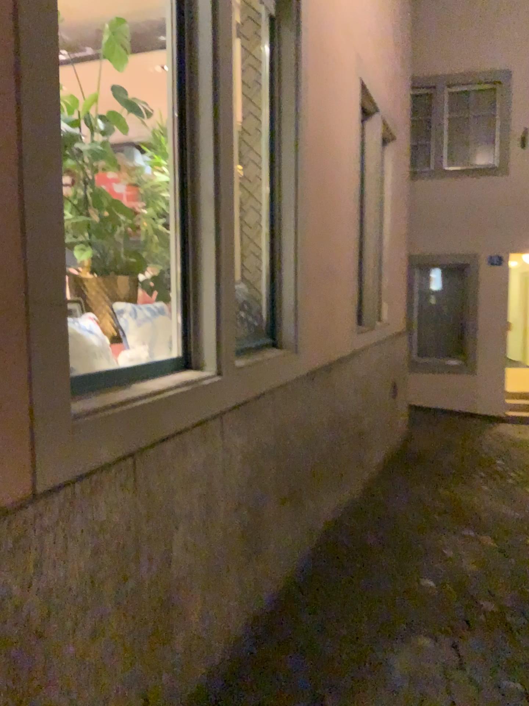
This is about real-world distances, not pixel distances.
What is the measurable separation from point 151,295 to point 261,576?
1434mm

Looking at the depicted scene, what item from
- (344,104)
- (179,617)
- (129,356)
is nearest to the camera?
(179,617)

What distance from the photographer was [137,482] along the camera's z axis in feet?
5.75

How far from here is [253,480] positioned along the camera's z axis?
265cm

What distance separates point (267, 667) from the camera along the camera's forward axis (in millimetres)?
2406

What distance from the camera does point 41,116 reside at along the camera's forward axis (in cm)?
134

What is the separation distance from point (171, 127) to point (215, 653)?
6.70 feet

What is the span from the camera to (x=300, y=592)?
10.2 ft

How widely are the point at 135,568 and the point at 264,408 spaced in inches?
46.3

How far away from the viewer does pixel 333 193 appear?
12.9ft

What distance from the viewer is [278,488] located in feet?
9.71

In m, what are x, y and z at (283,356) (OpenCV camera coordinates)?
(0.11, 0.05, 3.08)

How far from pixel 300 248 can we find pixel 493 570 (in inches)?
89.5

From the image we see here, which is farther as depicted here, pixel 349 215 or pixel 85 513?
pixel 349 215

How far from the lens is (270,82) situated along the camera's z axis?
10.5 feet

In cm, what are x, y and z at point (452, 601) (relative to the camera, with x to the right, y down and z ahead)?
(100, 136, 314)

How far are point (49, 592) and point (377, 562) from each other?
2.63m

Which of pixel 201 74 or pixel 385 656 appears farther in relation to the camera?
pixel 385 656

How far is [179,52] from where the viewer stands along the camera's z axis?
7.43 feet

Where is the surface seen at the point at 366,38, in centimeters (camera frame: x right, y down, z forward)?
(84, -248, 477)

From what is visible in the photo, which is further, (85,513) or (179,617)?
(179,617)

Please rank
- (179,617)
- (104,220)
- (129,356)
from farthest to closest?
(104,220) → (129,356) → (179,617)

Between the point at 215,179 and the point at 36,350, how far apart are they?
4.03 ft
